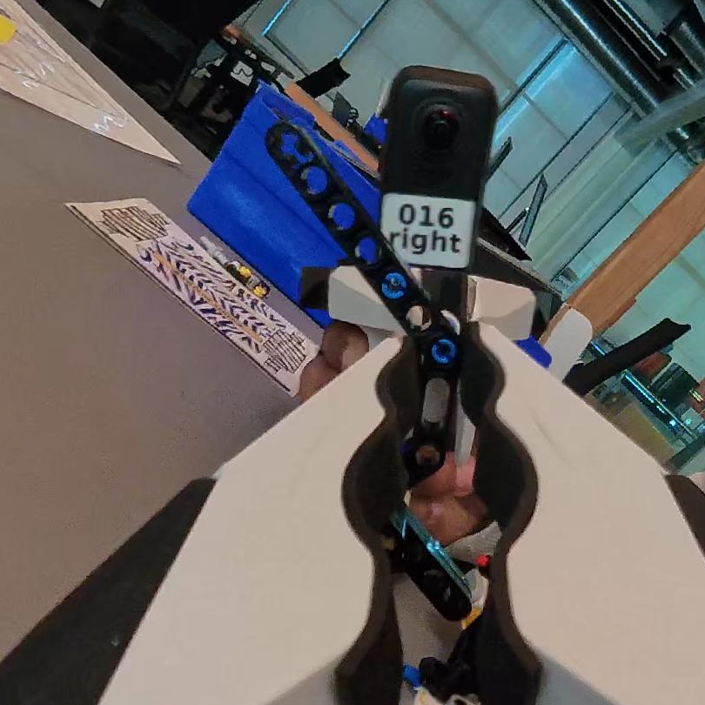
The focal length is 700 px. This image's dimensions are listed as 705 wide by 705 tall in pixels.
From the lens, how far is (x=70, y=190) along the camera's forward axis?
40.3cm

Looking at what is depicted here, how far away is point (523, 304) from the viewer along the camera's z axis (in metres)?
0.201

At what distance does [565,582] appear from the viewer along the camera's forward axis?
0.074 m

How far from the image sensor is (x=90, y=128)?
525mm

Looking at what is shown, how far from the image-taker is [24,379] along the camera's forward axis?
237 millimetres

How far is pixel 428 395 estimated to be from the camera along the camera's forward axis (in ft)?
0.471

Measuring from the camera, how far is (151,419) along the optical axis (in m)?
0.269
